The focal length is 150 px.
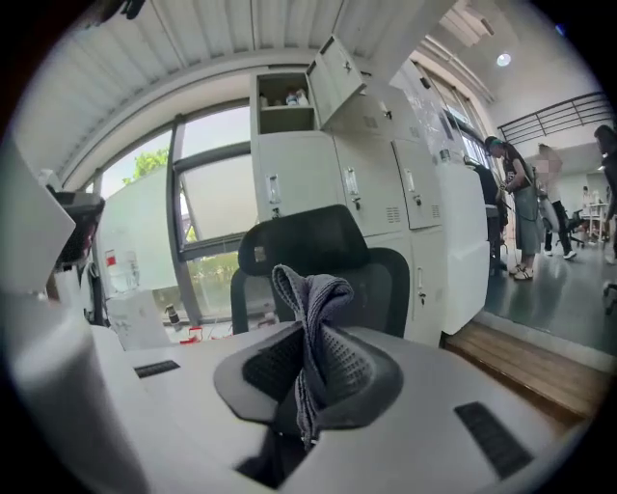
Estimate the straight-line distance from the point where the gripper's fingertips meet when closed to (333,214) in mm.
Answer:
306

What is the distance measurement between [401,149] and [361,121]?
0.241 meters

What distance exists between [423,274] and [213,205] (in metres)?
1.704

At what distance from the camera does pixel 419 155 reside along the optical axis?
1.964 ft

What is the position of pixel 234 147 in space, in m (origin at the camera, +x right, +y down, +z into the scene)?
(-0.718, -0.955, 1.113)

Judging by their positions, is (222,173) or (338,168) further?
(222,173)

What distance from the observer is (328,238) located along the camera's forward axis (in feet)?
1.181

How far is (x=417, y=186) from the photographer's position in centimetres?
59.8

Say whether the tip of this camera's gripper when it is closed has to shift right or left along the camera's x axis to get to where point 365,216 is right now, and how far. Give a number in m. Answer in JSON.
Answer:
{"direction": "right", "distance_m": 0.222}

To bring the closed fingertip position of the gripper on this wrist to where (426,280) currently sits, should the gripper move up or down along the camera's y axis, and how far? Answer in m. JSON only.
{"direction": "down", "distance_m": 0.105}

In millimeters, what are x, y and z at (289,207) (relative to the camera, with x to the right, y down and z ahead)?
(-78, -147, 507)

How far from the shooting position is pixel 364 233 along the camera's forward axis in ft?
1.823

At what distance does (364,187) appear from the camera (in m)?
0.551

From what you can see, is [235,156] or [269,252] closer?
[269,252]

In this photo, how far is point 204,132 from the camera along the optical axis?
109.6 centimetres

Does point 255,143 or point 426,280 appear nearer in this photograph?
point 255,143

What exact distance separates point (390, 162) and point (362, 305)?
63.4cm

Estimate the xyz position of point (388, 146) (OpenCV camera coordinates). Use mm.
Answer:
(368, -492, 565)

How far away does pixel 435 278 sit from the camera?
63.8 centimetres

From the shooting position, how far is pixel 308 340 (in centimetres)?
9.5

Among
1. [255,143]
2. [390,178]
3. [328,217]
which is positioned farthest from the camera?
[390,178]

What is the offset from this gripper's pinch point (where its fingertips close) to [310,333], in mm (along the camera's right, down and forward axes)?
(6, 7, -10)

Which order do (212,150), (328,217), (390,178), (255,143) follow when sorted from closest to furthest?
1. (328,217)
2. (255,143)
3. (390,178)
4. (212,150)

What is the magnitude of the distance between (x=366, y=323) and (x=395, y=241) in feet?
1.358

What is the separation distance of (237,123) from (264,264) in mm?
1662

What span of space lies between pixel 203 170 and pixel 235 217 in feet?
1.998

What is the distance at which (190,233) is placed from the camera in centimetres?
119.2
